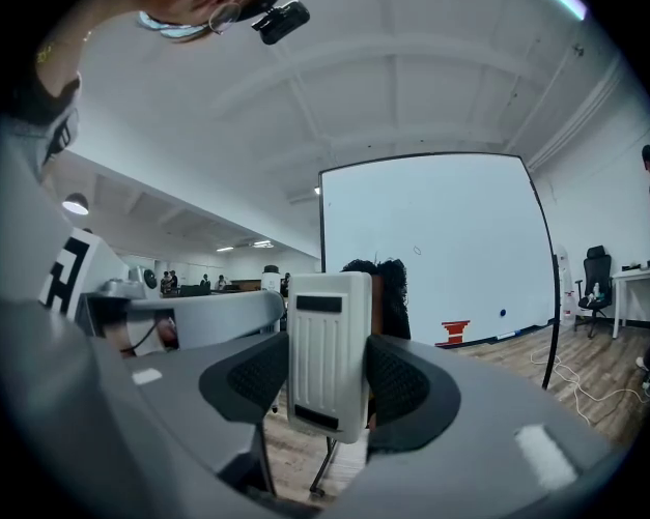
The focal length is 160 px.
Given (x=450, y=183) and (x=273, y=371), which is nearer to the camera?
(x=273, y=371)

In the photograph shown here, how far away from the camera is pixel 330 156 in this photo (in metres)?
2.37

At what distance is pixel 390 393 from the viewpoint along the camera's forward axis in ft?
0.19

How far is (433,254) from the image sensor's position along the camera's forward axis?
22.45 inches

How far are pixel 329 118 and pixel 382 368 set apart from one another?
2887mm

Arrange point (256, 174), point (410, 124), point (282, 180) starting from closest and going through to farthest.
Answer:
point (410, 124), point (256, 174), point (282, 180)

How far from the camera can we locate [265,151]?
7.887 ft

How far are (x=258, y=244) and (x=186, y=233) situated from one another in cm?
248.8

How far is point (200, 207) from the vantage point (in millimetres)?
1773

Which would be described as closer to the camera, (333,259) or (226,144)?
(333,259)

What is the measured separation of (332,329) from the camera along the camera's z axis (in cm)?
8.4

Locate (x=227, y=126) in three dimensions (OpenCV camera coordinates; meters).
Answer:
(-1.547, -2.086, 1.786)

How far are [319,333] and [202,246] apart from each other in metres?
6.54

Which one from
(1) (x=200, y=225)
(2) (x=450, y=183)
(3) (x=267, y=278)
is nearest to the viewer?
(3) (x=267, y=278)

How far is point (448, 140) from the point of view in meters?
1.92

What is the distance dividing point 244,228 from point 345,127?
8.158 ft

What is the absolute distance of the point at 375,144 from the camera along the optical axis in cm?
236.3

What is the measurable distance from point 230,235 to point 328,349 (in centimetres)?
549.7

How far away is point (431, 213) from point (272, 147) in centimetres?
286.2

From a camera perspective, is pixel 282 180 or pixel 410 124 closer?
pixel 410 124

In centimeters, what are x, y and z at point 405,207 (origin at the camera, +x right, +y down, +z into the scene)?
(35.8, -23.0, 62.8)

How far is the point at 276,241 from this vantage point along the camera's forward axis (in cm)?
375.9

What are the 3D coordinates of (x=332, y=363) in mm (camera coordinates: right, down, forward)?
(4, 59, 79)
